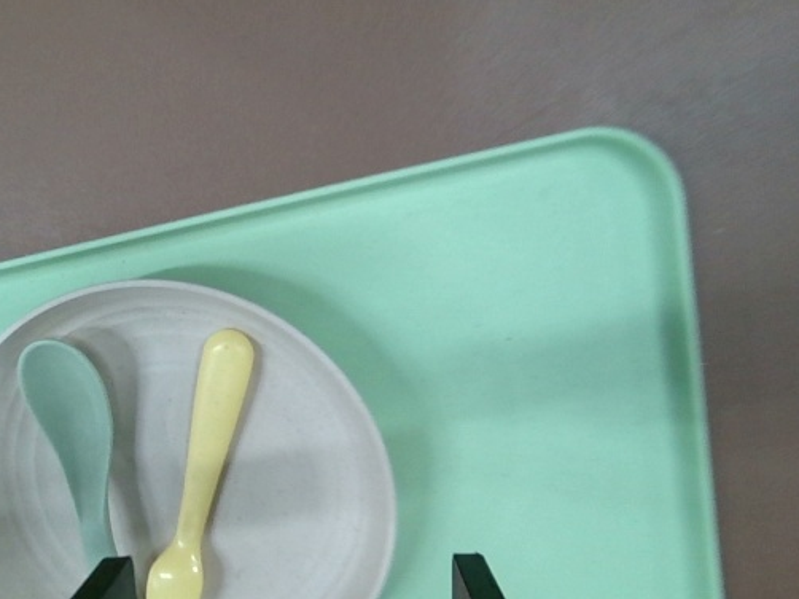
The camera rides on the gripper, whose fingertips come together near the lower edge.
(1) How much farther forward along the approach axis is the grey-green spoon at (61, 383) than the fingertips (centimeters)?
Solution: 11.3 cm more.
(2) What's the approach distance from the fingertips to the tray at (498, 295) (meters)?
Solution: The tray at (498, 295): 0.102 m.
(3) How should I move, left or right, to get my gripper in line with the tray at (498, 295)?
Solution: Should be right.
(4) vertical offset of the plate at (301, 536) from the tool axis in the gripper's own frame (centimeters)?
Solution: Move 4.3 cm down.
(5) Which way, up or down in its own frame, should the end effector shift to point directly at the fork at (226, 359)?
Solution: Move up.
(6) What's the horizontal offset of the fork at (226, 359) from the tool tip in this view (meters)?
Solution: Estimate: 0.035 m to the left.
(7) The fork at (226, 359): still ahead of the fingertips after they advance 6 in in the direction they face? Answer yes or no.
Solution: No.
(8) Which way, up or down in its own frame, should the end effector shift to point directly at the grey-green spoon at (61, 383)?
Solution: The gripper should go up.
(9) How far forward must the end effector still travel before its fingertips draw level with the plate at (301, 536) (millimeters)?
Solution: 119 mm forward.
